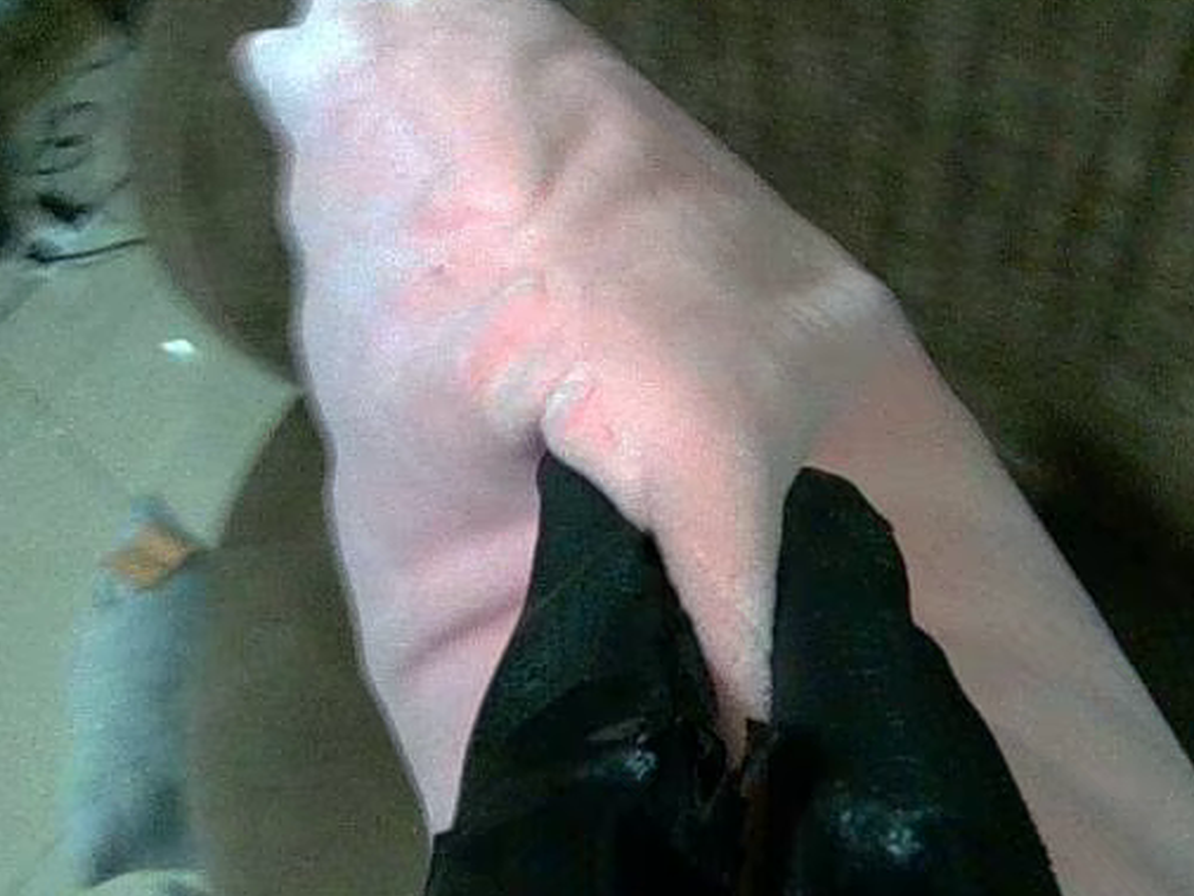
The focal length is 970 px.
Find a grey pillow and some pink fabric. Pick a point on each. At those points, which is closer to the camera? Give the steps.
Grey pillow: pixel (140, 630), depth ≈ 68.5 cm
Pink fabric: pixel (540, 263), depth ≈ 10.2 cm
Depths: 10.2 < 68.5
Closer: pink fabric
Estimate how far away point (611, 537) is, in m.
0.069
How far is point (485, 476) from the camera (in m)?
0.100
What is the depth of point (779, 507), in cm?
7.2
